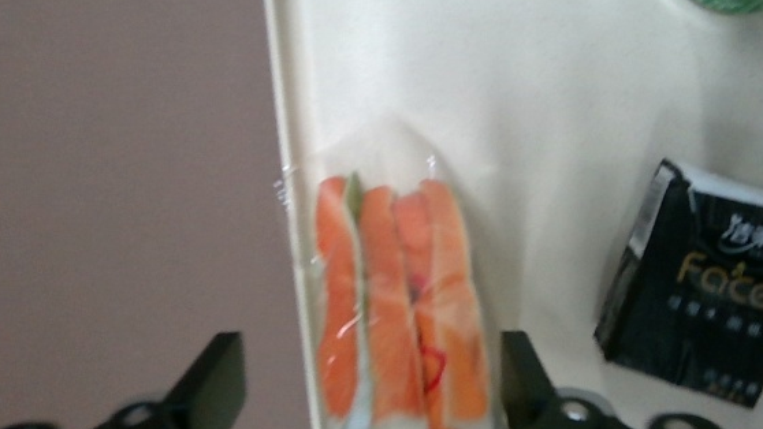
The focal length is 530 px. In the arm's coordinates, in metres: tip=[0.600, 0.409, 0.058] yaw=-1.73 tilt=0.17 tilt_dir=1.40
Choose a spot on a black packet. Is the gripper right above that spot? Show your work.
Black packet: pixel (704, 298)
Spot straight below the gripper: (384, 327)
Error right in the image ~ 0.101 m
Error up in the image ~ 0.004 m
Image right, in the arm's axes = (cos(yaw), sin(yaw)) = (cos(-1.73), sin(-1.73)) = (-0.159, -0.987)
Image up, in the arm's axes = (-sin(yaw), cos(yaw)) = (0.987, -0.159)
Move = error right * image right + error up * image up = 0.101 * (-0.159, -0.987) + 0.004 * (0.987, -0.159) = (-0.012, -0.100) m
New position = tip + move = (0.600, 0.409) + (-0.012, -0.100) = (0.588, 0.309) m
Length of the move = sqrt((-0.012)**2 + (-0.100)**2) = 0.101 m
Lined up (within 0.02 m)? 0.101 >= 0.02, so no
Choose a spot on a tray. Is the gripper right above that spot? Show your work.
Tray: pixel (514, 81)
Spot straight below the gripper: (384, 327)
Error right in the image ~ 0.040 m
Error up in the image ~ 0.076 m
Image right, in the arm's axes = (cos(yaw), sin(yaw)) = (cos(-1.73), sin(-1.73)) = (-0.159, -0.987)
Image up, in the arm's axes = (-sin(yaw), cos(yaw)) = (0.987, -0.159)
Move = error right * image right + error up * image up = 0.040 * (-0.159, -0.987) + 0.076 * (0.987, -0.159) = (0.069, -0.052) m
New position = tip + move = (0.600, 0.409) + (0.069, -0.052) = (0.669, 0.357) m
Length of the move = sqrt(0.069**2 + (-0.052)**2) = 0.086 m
Lined up (within 0.02 m)? 0.086 >= 0.02, so no
